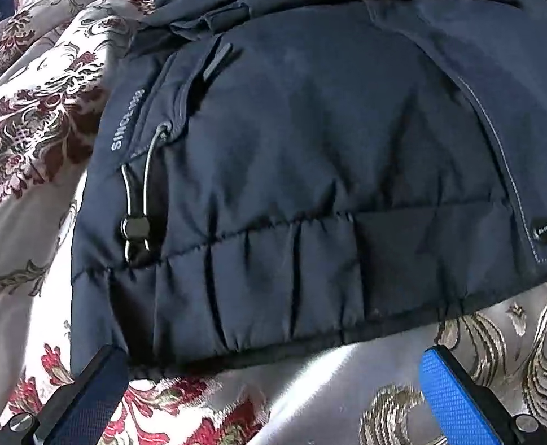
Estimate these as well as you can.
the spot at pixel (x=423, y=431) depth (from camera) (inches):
3.8
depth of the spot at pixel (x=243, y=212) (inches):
4.6
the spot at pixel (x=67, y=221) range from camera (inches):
8.8
